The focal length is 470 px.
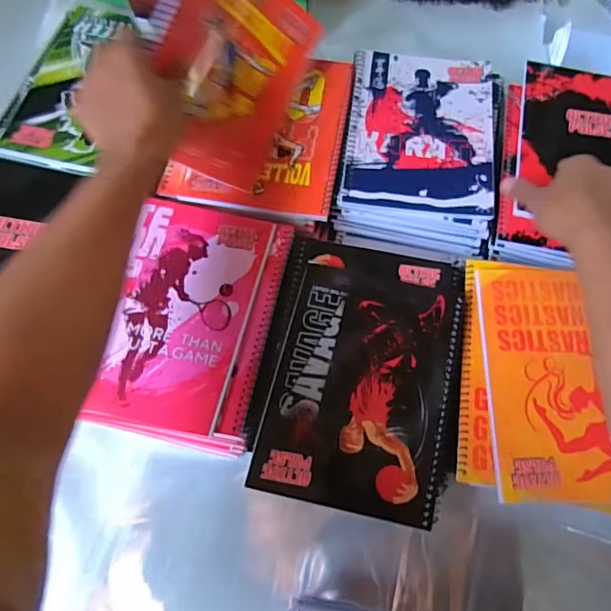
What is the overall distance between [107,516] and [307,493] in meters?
0.18

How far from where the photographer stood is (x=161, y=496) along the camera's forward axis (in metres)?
0.44

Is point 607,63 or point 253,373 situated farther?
point 607,63

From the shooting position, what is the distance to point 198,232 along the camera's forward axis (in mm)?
454

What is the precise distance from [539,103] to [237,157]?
0.32 meters

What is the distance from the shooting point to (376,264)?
1.426 feet

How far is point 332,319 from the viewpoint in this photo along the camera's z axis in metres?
0.42

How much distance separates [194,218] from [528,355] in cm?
32.9

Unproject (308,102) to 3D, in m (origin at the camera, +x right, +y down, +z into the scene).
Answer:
(0.005, -0.216, 0.498)

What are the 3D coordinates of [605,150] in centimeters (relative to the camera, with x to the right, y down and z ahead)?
(30.7, -15.9, 44.8)

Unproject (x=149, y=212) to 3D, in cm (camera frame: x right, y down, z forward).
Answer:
(-14.4, -8.8, 46.2)

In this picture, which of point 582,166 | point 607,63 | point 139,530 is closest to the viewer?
point 582,166

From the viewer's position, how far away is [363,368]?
1.316 ft

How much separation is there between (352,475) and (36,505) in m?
0.21

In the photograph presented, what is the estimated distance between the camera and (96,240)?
1.041 ft

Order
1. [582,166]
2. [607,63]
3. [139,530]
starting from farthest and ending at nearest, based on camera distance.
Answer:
[607,63]
[139,530]
[582,166]

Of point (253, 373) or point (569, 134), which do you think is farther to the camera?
point (569, 134)

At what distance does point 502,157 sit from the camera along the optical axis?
0.46m

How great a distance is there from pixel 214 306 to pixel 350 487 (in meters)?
0.19

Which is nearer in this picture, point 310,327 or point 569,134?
point 310,327

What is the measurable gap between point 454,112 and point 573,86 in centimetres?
13.9

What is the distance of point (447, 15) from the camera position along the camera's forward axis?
1.995 feet

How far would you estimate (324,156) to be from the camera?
47.6 centimetres
